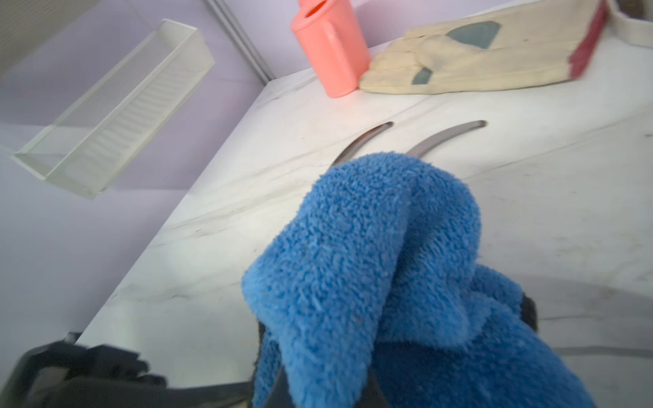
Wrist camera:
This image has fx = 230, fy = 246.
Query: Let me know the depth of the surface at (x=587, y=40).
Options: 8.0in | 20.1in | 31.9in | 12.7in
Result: 8.0in
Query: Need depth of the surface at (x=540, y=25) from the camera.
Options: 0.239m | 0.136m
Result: 0.239m
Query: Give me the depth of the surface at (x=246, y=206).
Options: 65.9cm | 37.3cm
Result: 37.3cm
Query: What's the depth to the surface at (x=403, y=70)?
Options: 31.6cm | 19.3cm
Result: 31.6cm
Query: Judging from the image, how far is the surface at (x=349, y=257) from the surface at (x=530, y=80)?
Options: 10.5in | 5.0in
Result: 10.5in
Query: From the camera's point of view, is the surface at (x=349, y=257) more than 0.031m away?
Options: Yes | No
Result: Yes
